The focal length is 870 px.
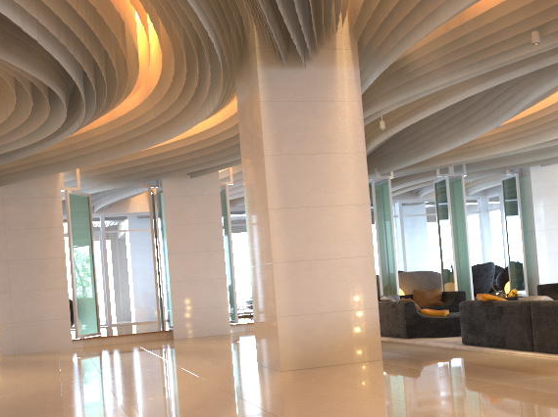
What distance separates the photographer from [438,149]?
1826 cm

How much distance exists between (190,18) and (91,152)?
8352 millimetres

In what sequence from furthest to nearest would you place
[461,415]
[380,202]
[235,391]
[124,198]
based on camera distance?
[124,198]
[380,202]
[235,391]
[461,415]

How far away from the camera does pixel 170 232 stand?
1941cm

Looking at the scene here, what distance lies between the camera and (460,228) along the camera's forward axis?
857 inches

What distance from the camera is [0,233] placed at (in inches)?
743

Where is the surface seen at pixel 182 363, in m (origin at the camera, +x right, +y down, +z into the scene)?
(-1.34, 2.19, 12.36)

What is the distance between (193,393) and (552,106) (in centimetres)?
1025

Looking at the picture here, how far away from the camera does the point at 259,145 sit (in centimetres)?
1035

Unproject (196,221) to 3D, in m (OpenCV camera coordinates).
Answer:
(-1.80, 0.30, 19.57)

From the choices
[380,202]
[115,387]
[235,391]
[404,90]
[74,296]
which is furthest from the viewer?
[380,202]

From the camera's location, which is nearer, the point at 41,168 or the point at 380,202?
the point at 41,168

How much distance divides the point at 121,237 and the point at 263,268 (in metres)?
16.9

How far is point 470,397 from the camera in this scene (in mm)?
6523

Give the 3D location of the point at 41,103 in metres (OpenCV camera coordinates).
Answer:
(-3.37, -1.49, 13.06)

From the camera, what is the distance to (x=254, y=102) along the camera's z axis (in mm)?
10469

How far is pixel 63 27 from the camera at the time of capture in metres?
9.22

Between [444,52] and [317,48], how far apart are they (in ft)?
6.07

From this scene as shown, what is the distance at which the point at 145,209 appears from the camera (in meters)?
26.5

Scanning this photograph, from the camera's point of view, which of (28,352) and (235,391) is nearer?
(235,391)

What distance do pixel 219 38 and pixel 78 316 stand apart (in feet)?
37.3

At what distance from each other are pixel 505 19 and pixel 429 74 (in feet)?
6.18
